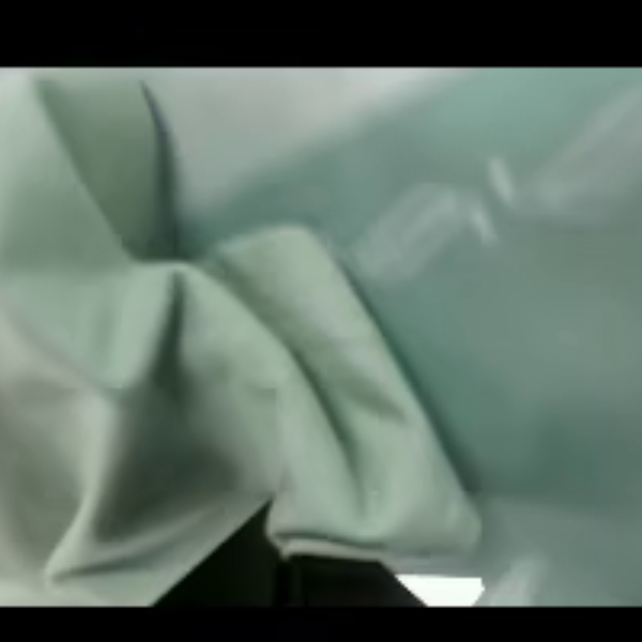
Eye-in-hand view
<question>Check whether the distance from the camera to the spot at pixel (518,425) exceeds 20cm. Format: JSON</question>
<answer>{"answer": false}</answer>
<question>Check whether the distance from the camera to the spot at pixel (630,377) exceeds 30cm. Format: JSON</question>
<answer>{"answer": false}</answer>
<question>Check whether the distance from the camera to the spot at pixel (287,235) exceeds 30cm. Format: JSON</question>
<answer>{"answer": false}</answer>
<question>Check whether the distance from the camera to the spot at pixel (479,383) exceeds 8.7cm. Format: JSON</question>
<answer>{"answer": true}</answer>
